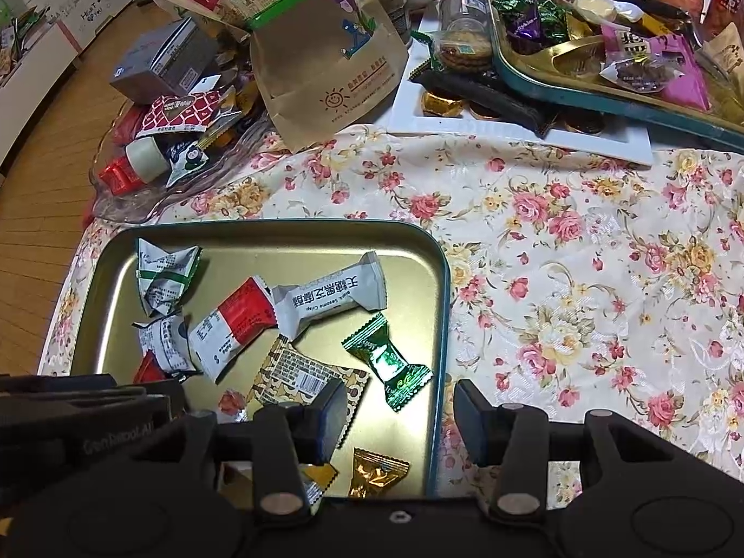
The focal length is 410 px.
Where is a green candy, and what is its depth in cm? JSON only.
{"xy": [370, 343], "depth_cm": 26.6}
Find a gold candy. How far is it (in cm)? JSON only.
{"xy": [376, 473], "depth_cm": 23.6}
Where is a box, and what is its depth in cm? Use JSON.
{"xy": [165, 62], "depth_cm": 30.9}
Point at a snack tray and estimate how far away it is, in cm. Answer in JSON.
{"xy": [279, 250], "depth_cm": 31.0}
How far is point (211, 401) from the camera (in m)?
0.271
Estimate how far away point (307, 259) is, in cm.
30.4
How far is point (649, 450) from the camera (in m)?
0.069
